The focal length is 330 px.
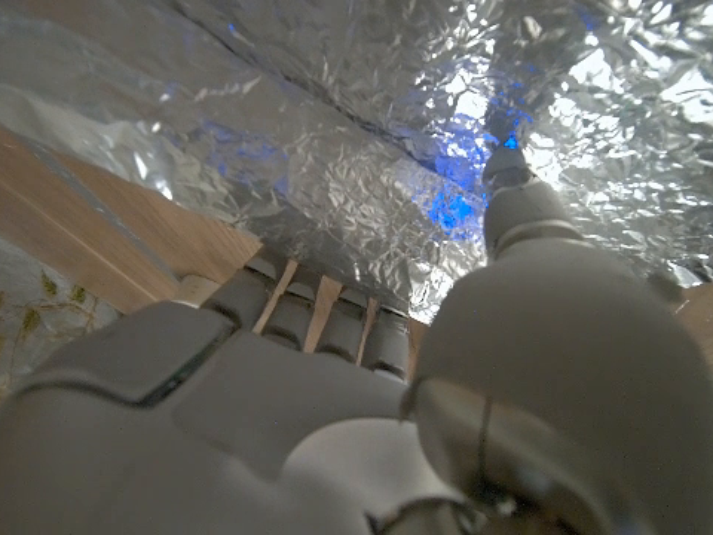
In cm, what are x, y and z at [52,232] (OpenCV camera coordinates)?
(-32.7, -3.4, 35.5)

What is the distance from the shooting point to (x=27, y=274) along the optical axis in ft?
1.480

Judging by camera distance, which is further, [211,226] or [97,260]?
[97,260]

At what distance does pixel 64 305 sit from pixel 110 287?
3.98 inches

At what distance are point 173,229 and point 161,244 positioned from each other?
44 millimetres

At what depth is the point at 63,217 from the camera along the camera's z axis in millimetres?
314

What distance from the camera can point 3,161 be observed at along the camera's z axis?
255 mm

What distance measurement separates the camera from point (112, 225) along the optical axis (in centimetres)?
29.7

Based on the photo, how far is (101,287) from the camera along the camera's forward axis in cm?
49.0

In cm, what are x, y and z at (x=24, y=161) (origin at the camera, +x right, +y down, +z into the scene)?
(-24.7, -7.3, 24.6)

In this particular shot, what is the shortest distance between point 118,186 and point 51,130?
0.159 metres

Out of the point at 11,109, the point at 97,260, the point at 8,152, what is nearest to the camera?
the point at 11,109

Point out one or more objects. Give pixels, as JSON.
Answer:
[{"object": "foil", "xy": [364, 134]}]

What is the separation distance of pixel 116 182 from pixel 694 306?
36.1cm

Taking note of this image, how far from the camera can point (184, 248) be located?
0.296 meters

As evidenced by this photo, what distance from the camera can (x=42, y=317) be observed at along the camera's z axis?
0.466 metres

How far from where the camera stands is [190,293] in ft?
1.099

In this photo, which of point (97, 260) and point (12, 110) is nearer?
point (12, 110)
